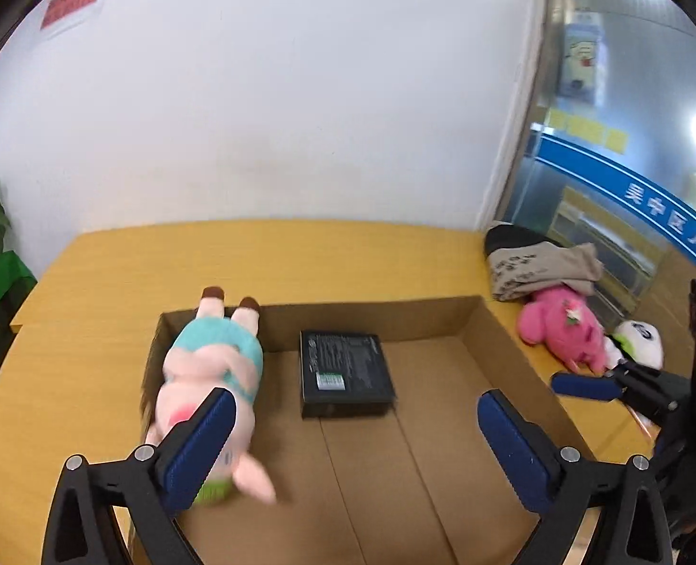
Input: Tell me which of point (447, 213) and point (285, 371) sits nearer to the lens.
Output: Point (285, 371) is in front.
Input: How far away does point (308, 205) sit from the point where this was shot, in centimeters?
Output: Approximately 77.4 cm.
Input: Give me the range from the camera to point (432, 522). I need it in centimeters.
Output: The depth is 20.8 cm.
Input: Looking at this photo, what's the depth of point (450, 536), in centimeters?
Output: 19.3 cm or so.
Input: Which one's further back, point (540, 118) or point (286, 270)?
Output: Point (540, 118) lies farther out.
